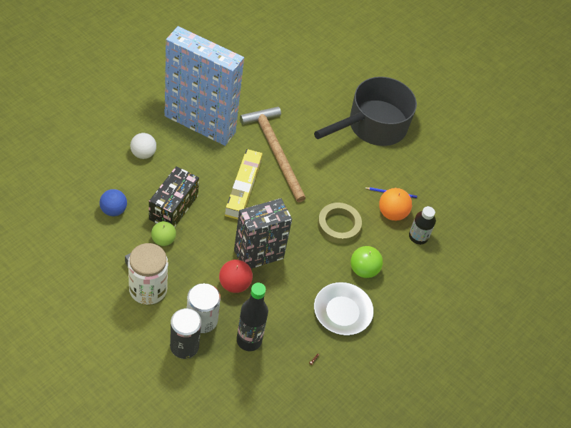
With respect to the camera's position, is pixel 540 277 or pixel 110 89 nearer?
pixel 540 277

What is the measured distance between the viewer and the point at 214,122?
8.007 ft

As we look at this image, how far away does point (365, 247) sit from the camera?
89.60 inches

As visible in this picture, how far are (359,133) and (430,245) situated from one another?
0.382m

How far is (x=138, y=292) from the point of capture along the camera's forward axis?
7.048 feet

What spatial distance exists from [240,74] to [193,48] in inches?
5.26

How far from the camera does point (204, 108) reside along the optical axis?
2420 mm

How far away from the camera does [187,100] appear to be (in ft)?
7.974

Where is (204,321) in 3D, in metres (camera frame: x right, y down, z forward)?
(-0.183, 0.242, 2.115)

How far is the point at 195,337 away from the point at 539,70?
1398 mm

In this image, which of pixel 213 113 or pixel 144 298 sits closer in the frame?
pixel 144 298

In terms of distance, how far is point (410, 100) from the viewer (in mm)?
2573

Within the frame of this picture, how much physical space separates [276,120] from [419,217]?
50.3 cm

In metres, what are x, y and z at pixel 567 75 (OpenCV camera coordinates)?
(0.840, -0.414, 2.800)

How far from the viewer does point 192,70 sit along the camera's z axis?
2.331 m

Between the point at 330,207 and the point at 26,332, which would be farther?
the point at 330,207

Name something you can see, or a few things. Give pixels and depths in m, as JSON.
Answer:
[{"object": "can", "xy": [205, 304], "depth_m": 2.084}]

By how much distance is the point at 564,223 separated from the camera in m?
2.475
